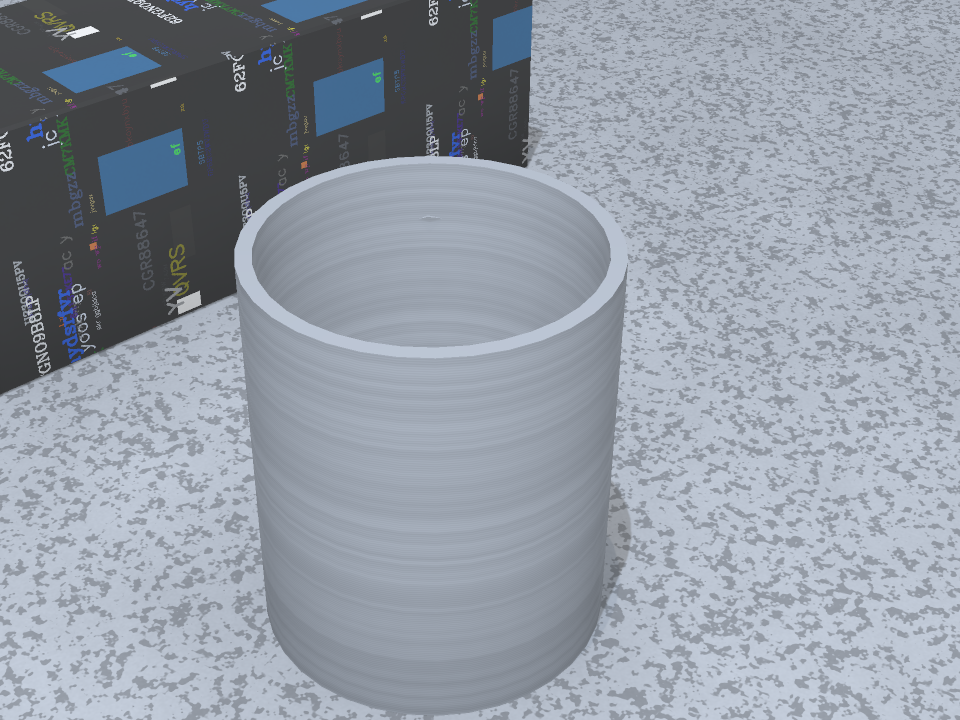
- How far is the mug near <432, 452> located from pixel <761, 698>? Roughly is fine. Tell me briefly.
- Estimated: 3 in.
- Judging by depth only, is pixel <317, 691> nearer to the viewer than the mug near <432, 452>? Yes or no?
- no
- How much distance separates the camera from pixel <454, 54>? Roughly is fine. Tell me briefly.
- It's roughly 17 in from the lens.
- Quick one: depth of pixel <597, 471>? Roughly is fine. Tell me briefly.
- The camera is 11 in from pixel <597, 471>.
